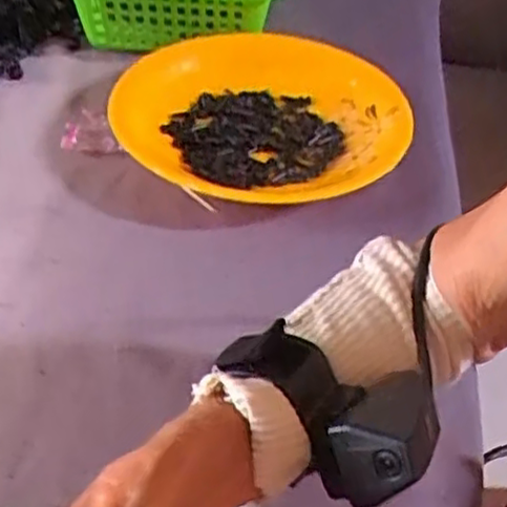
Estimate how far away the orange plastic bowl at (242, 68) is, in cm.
62.5
